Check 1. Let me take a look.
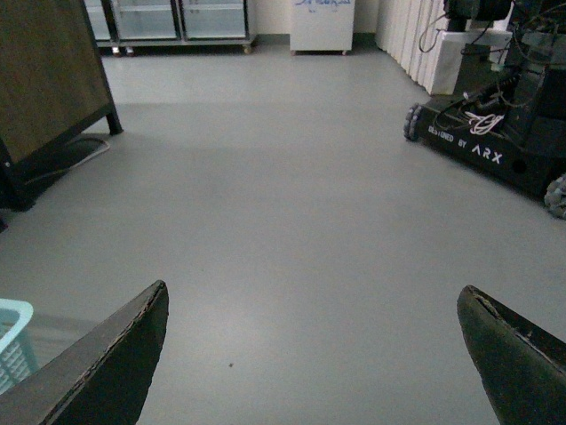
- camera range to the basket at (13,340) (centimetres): 43.4
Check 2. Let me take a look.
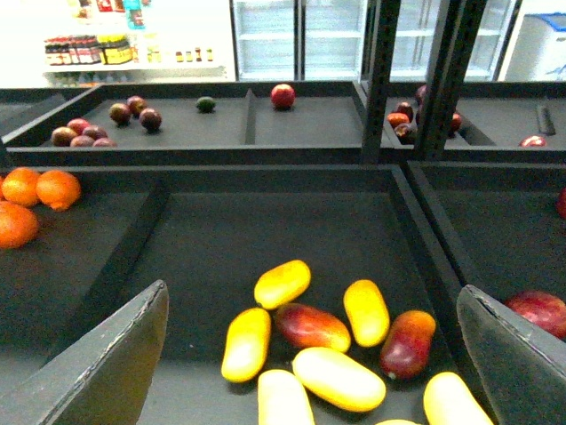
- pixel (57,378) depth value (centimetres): 6.4
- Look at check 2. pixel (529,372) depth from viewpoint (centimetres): 7.4
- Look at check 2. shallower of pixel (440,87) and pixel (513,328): pixel (513,328)
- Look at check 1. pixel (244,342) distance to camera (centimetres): 65.9
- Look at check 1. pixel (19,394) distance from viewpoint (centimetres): 6.2
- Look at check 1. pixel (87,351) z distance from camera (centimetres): 7.1
